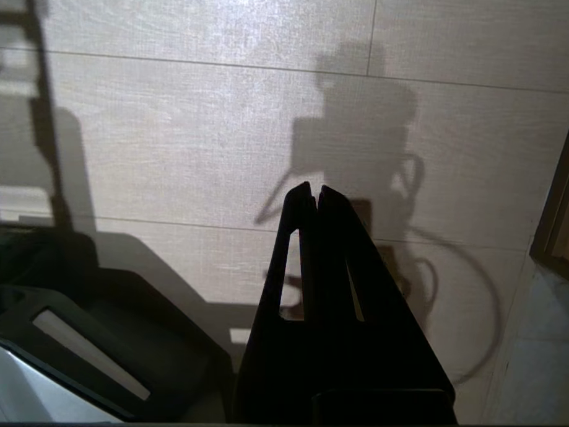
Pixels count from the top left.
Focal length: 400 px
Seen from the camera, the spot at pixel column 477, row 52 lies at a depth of 0.449 meters.
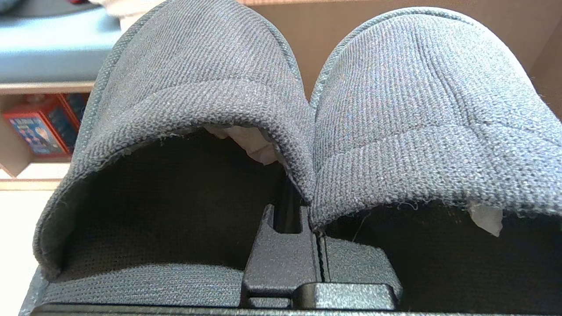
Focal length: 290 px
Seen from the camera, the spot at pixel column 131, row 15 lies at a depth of 0.708 meters.
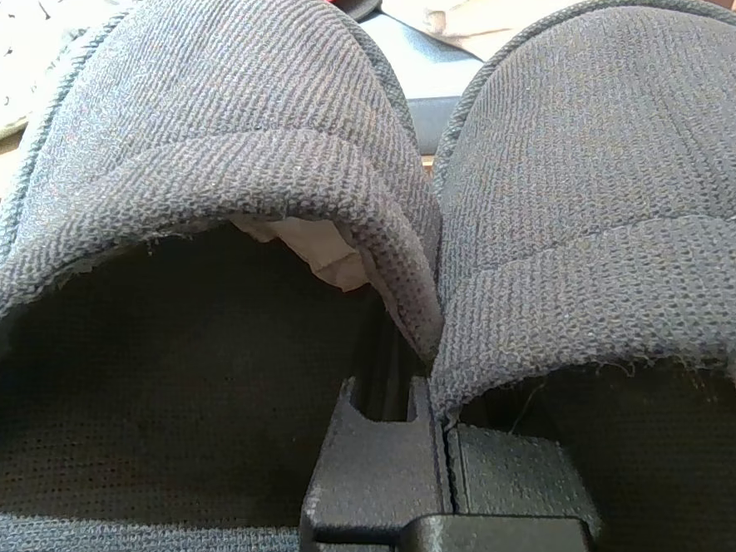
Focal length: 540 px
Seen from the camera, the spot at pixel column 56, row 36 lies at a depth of 0.757 meters.
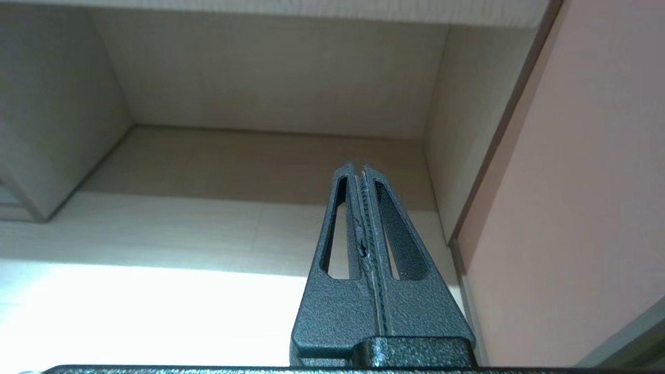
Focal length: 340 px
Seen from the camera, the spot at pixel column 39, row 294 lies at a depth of 0.826 meters.
